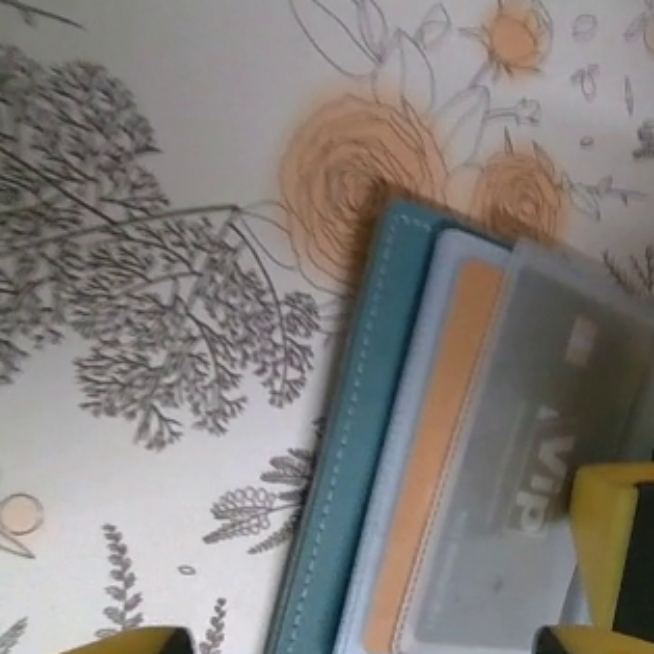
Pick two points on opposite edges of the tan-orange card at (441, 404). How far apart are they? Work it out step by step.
Physical size ≈ 8.5 cm
Opposite edges: (368, 650), (484, 263)
Size in pixels = √((484 - 368)² + (650 - 263)²) = 404 px
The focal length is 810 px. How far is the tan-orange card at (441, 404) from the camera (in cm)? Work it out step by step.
Depth = focal length × physical size / size in pixels = 810 × 8.5 / 404 = 17.0 cm
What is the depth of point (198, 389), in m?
0.154
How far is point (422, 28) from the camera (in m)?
0.171
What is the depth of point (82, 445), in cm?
14.4
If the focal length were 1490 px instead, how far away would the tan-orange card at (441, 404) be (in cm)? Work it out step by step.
Depth = focal length × physical size / size in pixels = 1490 × 8.5 / 404 = 31.3 cm
